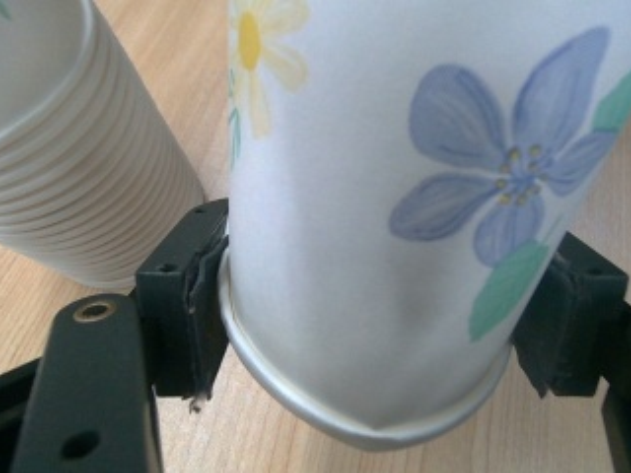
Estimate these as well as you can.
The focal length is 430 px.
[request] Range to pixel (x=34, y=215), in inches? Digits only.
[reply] 4.3
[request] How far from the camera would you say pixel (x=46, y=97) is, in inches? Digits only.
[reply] 3.7
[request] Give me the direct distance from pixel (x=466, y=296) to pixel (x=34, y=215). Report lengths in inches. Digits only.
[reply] 4.2
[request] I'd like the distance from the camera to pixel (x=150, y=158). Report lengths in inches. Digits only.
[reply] 5.4
